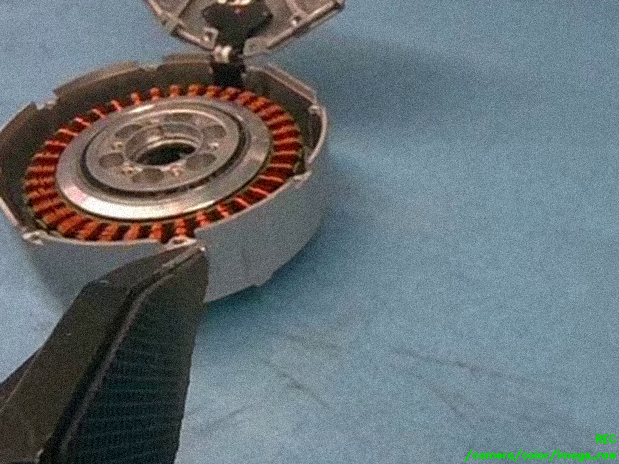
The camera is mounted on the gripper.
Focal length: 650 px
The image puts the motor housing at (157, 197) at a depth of 0.18 m.
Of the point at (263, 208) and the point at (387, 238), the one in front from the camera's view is the point at (263, 208).
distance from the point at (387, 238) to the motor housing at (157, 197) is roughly 0.07 m
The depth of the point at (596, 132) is 0.23 m.
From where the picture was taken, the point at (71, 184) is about 0.19 m away.
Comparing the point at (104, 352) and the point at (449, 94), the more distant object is the point at (449, 94).
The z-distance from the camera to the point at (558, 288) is 0.18 m.
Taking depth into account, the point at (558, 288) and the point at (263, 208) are 0.09 m apart.
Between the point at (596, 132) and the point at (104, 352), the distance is 0.21 m.
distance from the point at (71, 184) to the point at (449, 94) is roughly 0.15 m
